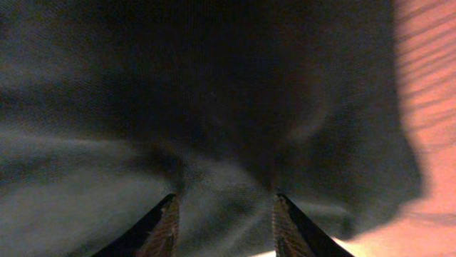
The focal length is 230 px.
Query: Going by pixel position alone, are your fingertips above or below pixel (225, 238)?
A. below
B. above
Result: B. above
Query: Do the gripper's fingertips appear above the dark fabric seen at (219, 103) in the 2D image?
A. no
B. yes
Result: A. no
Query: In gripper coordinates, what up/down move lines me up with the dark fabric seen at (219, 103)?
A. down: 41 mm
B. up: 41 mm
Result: B. up: 41 mm
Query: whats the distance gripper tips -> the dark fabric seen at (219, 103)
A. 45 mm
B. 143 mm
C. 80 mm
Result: A. 45 mm
